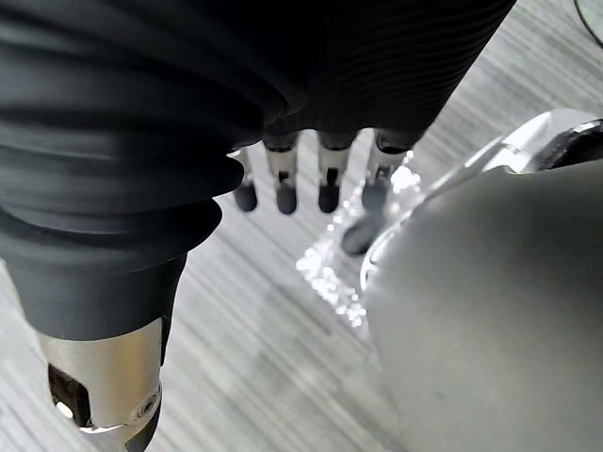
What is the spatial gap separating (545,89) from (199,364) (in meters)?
0.87

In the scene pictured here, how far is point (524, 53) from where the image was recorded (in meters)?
0.52

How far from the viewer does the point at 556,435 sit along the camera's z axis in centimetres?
12.3

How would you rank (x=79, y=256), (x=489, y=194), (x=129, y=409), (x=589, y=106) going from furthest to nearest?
(x=589, y=106) > (x=489, y=194) > (x=129, y=409) > (x=79, y=256)

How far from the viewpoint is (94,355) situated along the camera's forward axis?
73 millimetres

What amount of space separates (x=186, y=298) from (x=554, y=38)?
0.88m

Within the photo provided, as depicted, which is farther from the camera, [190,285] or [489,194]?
[190,285]

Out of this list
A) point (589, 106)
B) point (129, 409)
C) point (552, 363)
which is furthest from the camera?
point (589, 106)

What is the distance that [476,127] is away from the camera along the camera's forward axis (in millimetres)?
532

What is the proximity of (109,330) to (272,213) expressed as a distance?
52.8cm

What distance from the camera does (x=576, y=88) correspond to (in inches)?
19.88

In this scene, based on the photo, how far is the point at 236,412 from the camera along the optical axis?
629 millimetres

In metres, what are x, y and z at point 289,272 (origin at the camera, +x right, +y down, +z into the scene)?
(-0.009, 0.076, 0.592)

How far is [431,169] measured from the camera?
21.45 inches

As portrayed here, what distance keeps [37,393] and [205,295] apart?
562 millimetres

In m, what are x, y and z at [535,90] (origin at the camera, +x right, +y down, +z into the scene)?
(0.439, -0.263, 0.516)

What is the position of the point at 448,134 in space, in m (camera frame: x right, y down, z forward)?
(0.289, -0.191, 0.539)

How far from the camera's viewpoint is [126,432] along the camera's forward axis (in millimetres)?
99

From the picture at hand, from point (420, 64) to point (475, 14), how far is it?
0.101 feet

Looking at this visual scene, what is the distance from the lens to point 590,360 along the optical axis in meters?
0.12

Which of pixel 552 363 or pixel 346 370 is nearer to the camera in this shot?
pixel 552 363

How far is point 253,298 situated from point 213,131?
1.900 feet

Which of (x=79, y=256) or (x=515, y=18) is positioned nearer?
(x=79, y=256)
